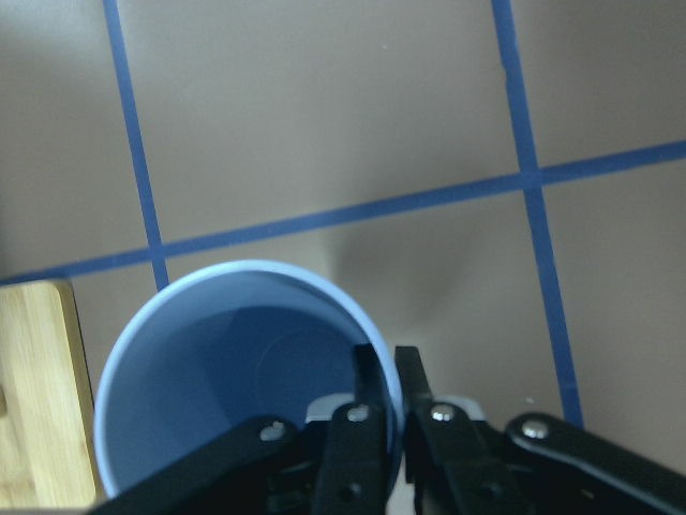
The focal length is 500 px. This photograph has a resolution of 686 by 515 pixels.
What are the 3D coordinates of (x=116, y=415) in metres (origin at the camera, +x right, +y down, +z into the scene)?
(-0.073, 0.050, 0.155)

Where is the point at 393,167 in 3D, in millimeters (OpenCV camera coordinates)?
(25, -51, 292)

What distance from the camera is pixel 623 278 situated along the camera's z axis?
0.27m

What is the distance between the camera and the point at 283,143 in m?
0.30

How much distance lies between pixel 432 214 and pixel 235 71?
0.487 ft

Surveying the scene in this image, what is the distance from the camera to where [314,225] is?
30.5cm

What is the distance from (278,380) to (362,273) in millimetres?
94

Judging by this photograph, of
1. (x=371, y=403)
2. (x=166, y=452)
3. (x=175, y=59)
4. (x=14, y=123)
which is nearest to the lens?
(x=371, y=403)

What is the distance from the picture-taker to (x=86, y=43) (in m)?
0.33

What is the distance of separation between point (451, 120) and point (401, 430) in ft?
0.66

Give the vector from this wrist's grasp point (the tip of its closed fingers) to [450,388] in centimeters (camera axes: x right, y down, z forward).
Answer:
(4.7, 4.0, 13.6)

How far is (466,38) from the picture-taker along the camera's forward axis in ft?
0.91

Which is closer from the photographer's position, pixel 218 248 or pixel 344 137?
pixel 344 137

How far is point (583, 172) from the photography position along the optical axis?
0.887 ft

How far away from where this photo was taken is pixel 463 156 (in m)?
0.28

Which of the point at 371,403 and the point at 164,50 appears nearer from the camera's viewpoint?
the point at 371,403

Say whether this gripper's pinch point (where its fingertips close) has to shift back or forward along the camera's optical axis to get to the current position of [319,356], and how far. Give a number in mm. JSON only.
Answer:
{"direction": "forward", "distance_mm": 75}

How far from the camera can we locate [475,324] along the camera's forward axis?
0.950 ft

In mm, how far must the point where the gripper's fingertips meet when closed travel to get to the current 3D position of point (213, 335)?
71

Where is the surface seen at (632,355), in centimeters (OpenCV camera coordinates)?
(15.3, 5.5, 27.3)

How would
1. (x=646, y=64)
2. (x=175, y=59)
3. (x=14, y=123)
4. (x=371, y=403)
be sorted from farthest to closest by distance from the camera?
(x=14, y=123) → (x=175, y=59) → (x=646, y=64) → (x=371, y=403)

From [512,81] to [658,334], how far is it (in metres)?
0.16

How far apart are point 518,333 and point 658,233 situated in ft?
0.30

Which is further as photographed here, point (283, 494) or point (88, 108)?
point (88, 108)

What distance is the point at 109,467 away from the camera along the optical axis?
0.15 meters

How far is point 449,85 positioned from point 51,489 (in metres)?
0.38

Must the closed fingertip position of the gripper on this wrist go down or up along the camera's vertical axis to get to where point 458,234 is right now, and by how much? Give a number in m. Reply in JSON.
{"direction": "up", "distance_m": 0.051}
